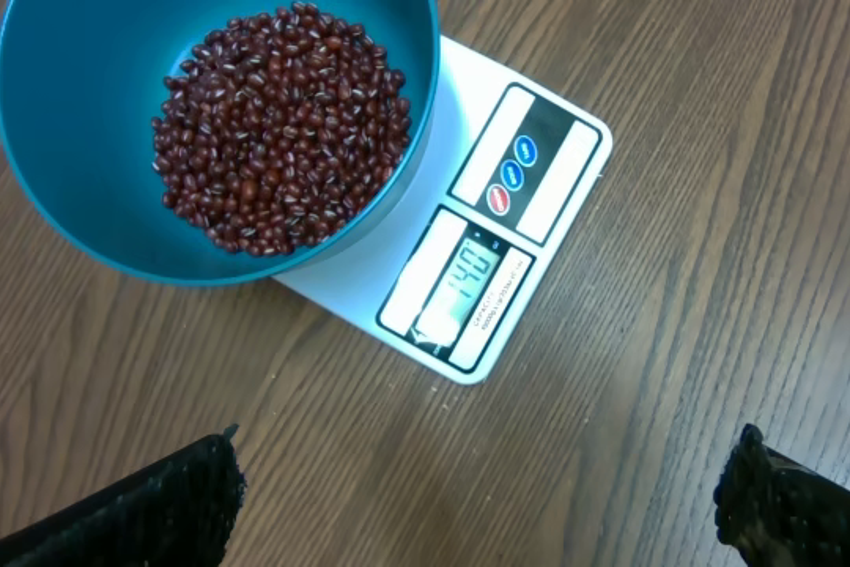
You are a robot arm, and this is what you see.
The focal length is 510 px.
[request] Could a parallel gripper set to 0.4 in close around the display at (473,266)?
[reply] no
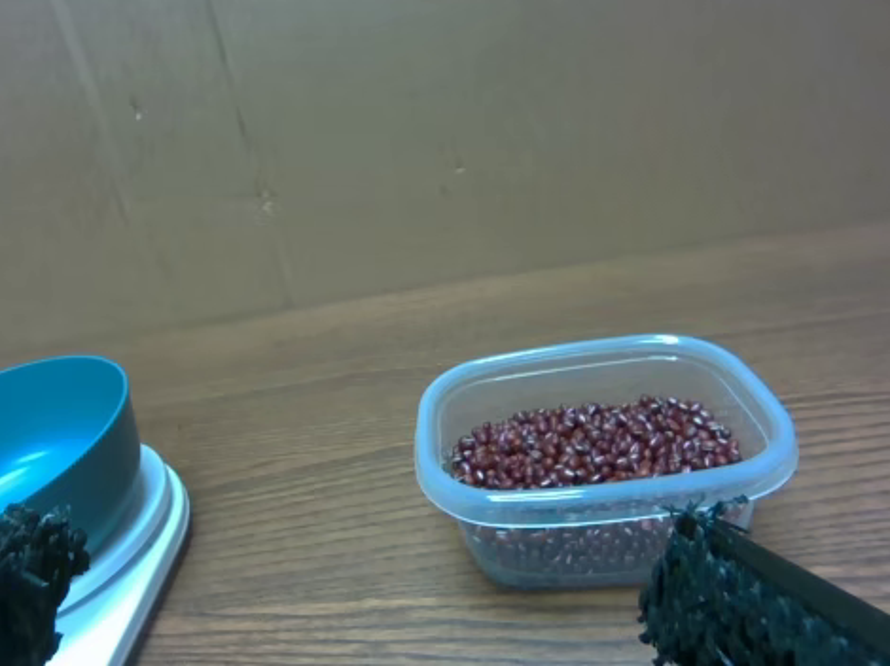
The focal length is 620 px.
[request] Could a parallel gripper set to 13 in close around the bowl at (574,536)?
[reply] yes
